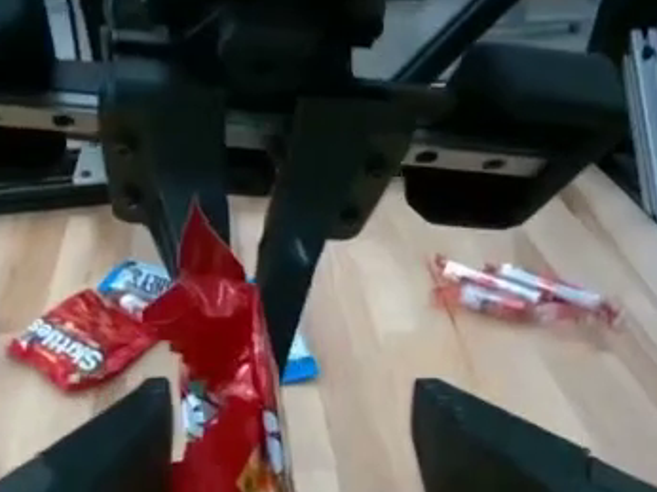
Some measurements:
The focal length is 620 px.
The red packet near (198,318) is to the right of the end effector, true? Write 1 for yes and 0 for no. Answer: 0
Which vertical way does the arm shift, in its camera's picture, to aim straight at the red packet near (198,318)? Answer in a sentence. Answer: Shift up.
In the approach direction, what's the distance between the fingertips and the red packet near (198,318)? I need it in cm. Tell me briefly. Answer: 1.4 cm from the fingertips.
